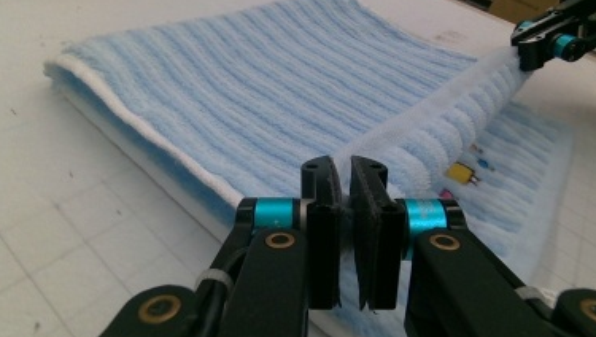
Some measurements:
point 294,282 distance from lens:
6 centimeters
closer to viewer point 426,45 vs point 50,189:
point 50,189
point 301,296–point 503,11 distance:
312 centimeters
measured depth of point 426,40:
35 centimeters
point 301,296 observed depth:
6 centimeters
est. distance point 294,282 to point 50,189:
14 centimeters
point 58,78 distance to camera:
20 centimeters
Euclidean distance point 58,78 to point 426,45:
30 centimeters
